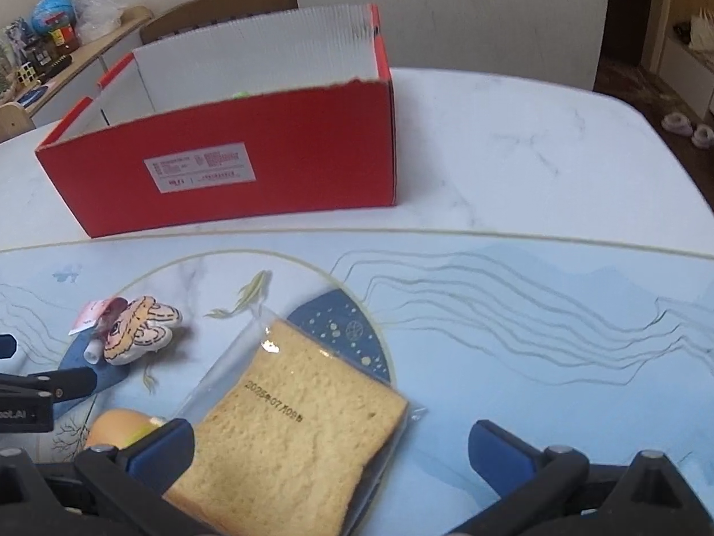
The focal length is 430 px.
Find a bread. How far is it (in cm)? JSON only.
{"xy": [284, 451], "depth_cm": 17.5}
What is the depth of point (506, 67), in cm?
100.4
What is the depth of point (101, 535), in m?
0.053
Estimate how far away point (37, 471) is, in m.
0.069
